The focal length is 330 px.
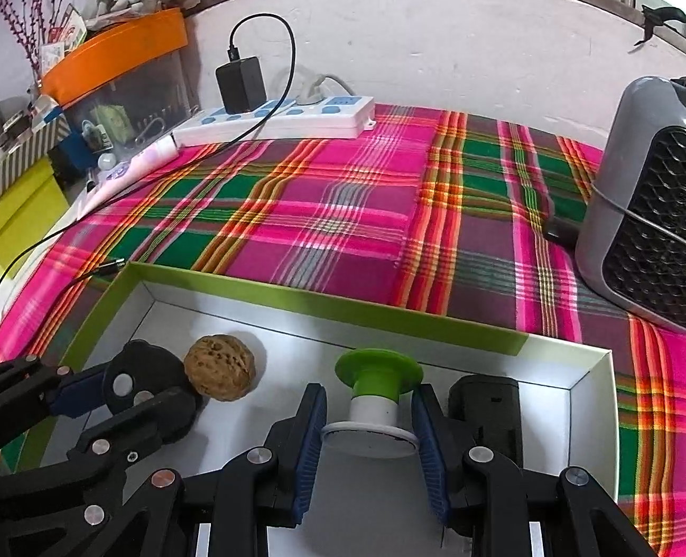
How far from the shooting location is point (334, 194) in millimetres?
232

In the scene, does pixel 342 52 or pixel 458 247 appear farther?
pixel 342 52

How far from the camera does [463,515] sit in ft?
0.190

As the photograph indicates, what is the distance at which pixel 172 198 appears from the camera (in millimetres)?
271

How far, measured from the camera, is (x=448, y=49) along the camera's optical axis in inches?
12.97

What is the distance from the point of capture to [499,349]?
0.366 feet

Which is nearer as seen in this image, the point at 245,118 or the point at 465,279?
the point at 465,279

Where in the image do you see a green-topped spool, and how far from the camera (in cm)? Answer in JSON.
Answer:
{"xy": [377, 396], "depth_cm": 10.3}

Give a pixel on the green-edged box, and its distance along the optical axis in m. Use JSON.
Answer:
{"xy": [315, 304], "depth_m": 0.129}

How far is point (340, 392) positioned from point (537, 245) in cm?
15.1

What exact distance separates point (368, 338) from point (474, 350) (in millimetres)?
44

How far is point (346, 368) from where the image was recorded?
0.114 metres

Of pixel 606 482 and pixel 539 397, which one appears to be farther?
pixel 539 397

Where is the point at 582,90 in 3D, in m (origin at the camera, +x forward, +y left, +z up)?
(0.283, -0.300, 0.258)

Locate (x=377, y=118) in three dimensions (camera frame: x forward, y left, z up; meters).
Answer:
(0.342, -0.037, 0.185)

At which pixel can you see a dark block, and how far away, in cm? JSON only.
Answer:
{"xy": [485, 406], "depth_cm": 10.1}

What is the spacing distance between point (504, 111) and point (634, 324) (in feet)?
1.132

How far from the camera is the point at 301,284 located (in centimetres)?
17.7

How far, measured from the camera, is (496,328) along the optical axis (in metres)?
0.105

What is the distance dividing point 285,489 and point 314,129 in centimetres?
31.3
